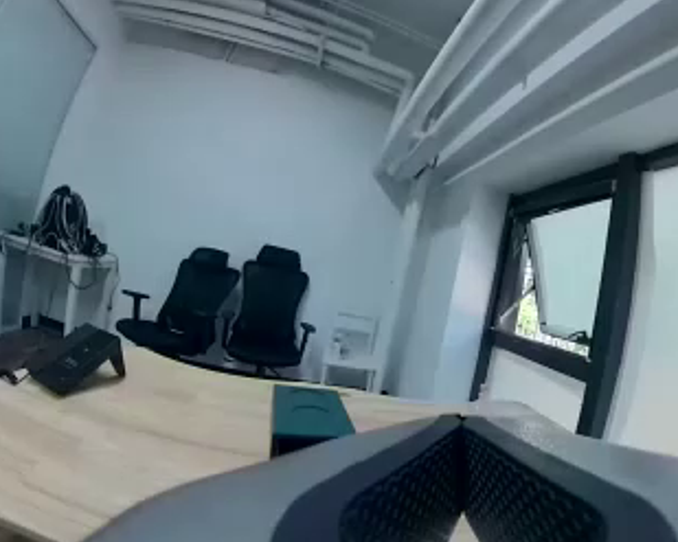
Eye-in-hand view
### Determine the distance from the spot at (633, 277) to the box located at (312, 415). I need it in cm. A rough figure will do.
121 cm.

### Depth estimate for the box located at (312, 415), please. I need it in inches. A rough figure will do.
26 in.

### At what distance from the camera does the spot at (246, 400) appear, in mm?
861 mm.

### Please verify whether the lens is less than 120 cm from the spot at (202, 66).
No.

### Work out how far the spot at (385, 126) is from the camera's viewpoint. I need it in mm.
3003 mm.

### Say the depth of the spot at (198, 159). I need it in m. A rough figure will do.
2.87 m.

